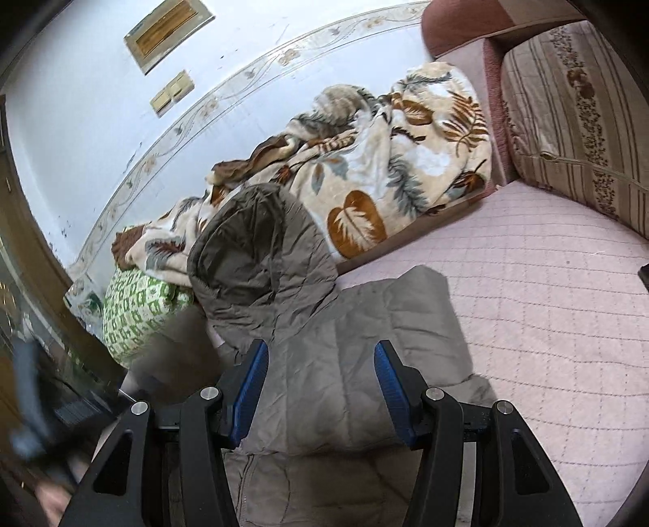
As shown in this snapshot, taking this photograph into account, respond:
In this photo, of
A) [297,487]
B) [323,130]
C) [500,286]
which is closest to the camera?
[297,487]

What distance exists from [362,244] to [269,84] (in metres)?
0.586

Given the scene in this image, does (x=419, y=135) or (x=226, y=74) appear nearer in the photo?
(x=419, y=135)

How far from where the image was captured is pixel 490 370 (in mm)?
197

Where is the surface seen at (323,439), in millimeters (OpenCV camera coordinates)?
(3, 149, 198)

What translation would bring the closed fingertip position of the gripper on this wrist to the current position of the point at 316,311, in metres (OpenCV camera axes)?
(-0.007, 0.015, 0.262)

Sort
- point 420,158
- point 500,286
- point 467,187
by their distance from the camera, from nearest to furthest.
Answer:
point 500,286
point 467,187
point 420,158

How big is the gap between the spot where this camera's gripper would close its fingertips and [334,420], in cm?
12.1

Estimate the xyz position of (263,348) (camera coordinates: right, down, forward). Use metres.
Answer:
(-0.027, 0.032, 0.111)

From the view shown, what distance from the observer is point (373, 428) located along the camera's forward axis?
0.601 ft

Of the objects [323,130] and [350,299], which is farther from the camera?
[323,130]

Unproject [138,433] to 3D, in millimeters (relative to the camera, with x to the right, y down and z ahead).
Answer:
(-55, 46, 49)

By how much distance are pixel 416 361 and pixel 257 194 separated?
329mm

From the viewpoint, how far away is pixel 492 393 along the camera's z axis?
6.49 inches

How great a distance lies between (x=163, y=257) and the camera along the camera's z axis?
1.673 ft

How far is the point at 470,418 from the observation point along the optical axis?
6.4 centimetres

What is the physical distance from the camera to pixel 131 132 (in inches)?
23.66

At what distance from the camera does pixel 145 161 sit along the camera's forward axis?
667 mm

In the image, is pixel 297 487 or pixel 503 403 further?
pixel 297 487

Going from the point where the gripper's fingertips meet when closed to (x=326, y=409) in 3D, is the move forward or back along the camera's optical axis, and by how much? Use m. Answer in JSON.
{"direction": "forward", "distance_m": 0.091}

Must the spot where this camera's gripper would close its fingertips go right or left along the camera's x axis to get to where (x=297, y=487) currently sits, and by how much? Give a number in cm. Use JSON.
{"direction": "left", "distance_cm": 2.3}

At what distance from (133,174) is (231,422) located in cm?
102.0

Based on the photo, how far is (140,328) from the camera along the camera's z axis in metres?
0.545

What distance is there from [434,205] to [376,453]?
400 millimetres

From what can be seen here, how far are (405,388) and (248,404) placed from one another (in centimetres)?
5.7

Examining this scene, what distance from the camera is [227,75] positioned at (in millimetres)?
546

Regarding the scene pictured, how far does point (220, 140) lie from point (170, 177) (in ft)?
0.753
